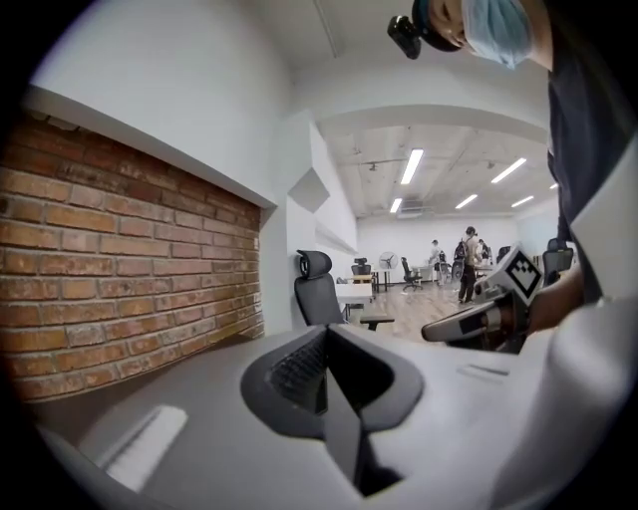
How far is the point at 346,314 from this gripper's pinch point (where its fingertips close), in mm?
2979

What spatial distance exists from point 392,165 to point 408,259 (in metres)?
3.095

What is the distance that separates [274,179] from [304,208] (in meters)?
0.296

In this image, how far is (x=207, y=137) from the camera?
373 millimetres

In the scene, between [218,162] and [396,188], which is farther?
[396,188]

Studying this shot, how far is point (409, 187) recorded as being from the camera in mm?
3820

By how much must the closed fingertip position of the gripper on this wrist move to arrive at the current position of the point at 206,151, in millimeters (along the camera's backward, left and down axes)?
(-272, 401, -403)

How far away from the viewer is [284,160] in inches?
31.89

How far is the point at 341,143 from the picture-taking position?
219.6 cm

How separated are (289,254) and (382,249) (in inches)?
180.17

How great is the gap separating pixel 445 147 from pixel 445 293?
12.144 feet

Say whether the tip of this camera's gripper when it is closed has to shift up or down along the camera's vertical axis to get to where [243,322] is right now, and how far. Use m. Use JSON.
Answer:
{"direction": "down", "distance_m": 0.293}

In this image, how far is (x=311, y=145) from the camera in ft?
2.549

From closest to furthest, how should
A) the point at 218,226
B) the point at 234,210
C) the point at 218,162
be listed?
the point at 218,162 < the point at 218,226 < the point at 234,210

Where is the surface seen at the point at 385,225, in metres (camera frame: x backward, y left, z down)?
(-4.832, -2.172, -0.947)

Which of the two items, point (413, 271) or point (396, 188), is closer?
point (396, 188)

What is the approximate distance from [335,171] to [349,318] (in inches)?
109.75

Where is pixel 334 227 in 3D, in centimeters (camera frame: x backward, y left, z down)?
(-206.2, -18.2, -36.0)

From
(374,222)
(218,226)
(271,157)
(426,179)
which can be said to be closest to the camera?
(218,226)

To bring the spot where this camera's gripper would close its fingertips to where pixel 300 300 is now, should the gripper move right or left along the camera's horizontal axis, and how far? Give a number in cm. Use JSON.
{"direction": "left", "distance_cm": 9.7}

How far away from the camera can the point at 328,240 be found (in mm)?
2386

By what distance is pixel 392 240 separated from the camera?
15.609 ft

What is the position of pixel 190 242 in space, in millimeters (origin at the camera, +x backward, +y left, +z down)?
(-458, 488, -41)

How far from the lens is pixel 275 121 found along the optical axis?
0.783 meters

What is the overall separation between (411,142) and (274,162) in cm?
274.7

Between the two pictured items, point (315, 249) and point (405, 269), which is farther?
point (405, 269)

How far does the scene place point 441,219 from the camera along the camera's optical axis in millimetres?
4402
